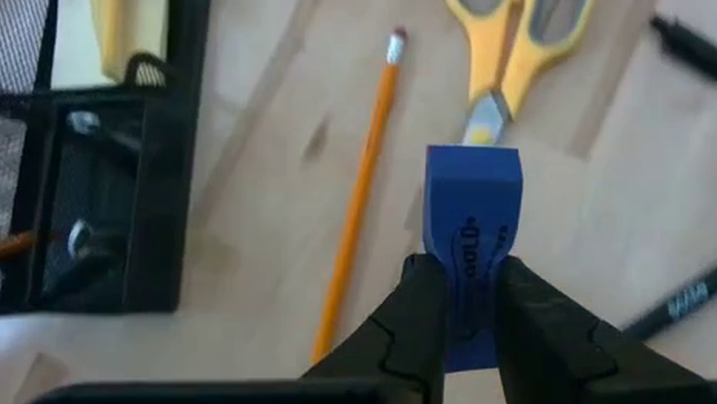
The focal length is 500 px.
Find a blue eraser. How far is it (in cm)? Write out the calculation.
Location: (469, 242)
Edges: (467, 369), (474, 148)
Size in the image = √((474 − 467)² + (369 − 148)²) = 221 px
Actual size ≈ 4.5 cm
Distance from the camera = focal length × actual size / size in the image = 500 × 4.5 / 221 = 10.2 cm
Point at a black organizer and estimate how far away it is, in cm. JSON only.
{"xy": [76, 125], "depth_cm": 26.6}
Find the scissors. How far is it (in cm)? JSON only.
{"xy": [517, 3], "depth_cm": 25.1}
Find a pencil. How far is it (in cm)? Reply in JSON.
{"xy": [361, 195], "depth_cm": 24.7}
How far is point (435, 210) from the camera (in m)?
0.094
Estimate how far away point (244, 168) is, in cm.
26.2
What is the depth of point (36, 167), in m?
0.267
